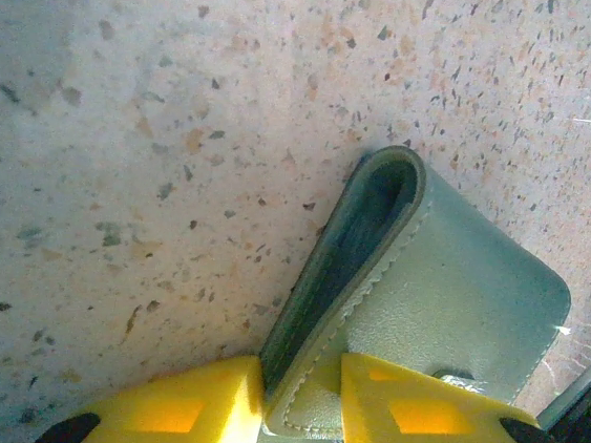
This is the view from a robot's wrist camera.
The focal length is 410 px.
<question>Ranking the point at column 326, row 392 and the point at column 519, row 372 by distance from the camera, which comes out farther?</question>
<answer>point at column 519, row 372</answer>
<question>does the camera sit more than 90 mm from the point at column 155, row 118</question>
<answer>no</answer>
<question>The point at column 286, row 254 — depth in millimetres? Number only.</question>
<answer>87</answer>
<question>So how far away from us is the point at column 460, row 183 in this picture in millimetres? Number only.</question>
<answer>120</answer>
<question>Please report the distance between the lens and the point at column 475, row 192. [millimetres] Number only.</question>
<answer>127</answer>
